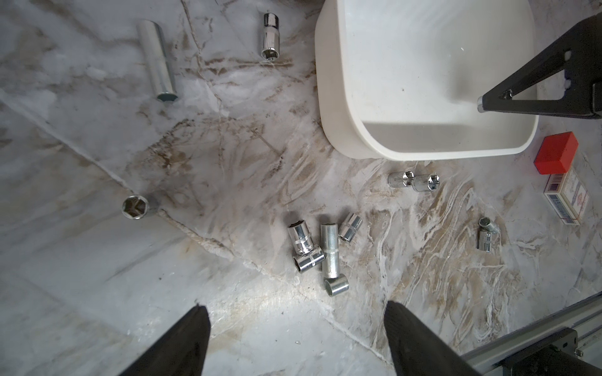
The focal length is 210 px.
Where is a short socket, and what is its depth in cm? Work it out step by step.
Location: (352, 222)
Edges: (342, 239), (357, 215)
Span in the image = sqrt((357 - 342)^2 + (239 - 215)^2) = 28 px
Physical span ≈ 2.6 cm
Distance = focal length * physical span / span in the image = 210 * 2.6 / 28 = 19.5 cm
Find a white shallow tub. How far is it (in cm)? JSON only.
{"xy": [410, 59], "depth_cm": 24.6}
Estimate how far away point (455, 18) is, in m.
0.244
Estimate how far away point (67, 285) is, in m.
0.145
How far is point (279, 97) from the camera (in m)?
0.196
